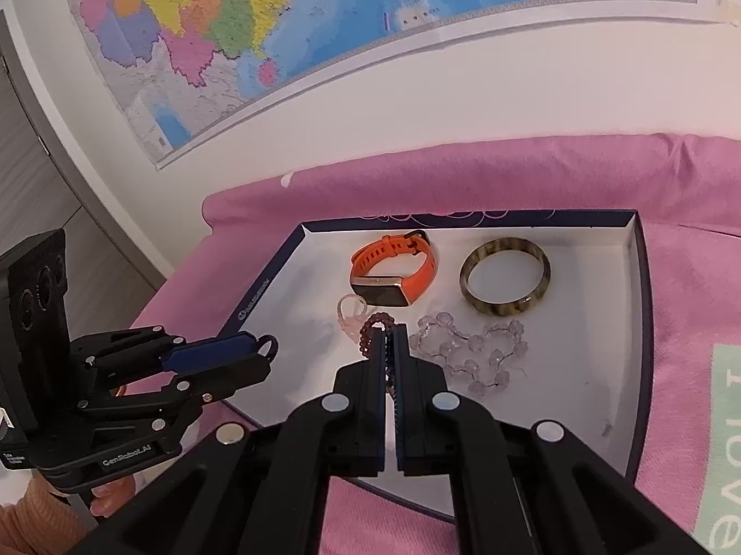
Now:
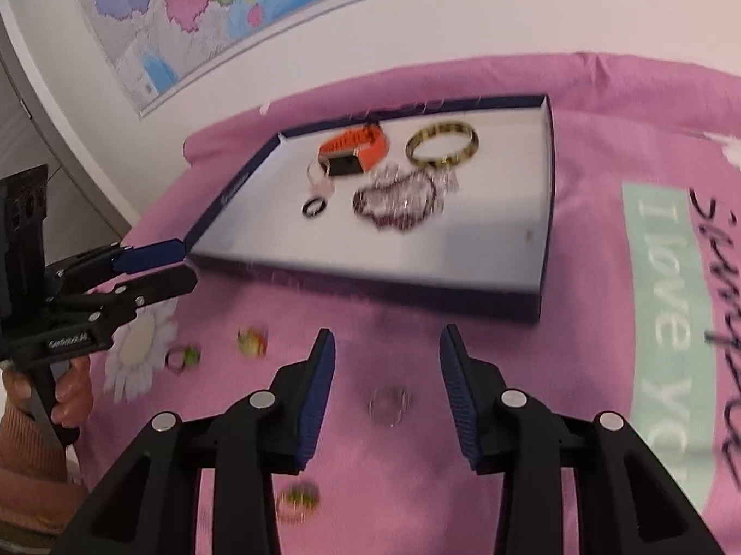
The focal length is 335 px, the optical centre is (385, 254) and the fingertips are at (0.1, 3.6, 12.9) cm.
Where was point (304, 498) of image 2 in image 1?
out of view
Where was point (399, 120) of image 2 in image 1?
[449, 228]
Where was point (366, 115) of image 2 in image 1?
[408, 218]
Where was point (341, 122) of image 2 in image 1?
[377, 221]
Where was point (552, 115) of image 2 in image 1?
[646, 244]
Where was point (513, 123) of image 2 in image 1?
[589, 244]
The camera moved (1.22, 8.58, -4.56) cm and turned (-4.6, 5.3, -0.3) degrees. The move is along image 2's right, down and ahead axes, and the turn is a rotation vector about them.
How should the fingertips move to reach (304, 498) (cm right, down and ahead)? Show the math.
Same point in image 1: out of view, so can't triangulate
Estimated depth ≈ 12.5 cm
Right of the camera ≈ -3.8 cm
Down from the camera ≈ 11.6 cm
Offset = (right, down, depth) − fingertips = (-3.8, 11.6, 12.5) − (0.1, 3.6, 12.9) = (-3.9, 8.0, -0.4) cm
Would the fingertips close on that exact spot? no
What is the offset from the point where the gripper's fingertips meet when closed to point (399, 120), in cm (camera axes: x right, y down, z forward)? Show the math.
Same point in image 1: (449, 228)
Lens distortion: too large to triangulate
Estimated depth ≈ 29.5 cm
Right of the camera ≈ 1.3 cm
Down from the camera ≈ -12.6 cm
Offset = (right, down, depth) − fingertips = (1.3, -12.6, 29.5) − (0.1, 3.6, 12.9) = (1.2, -16.2, 16.6) cm
Would the fingertips close on that exact spot? no
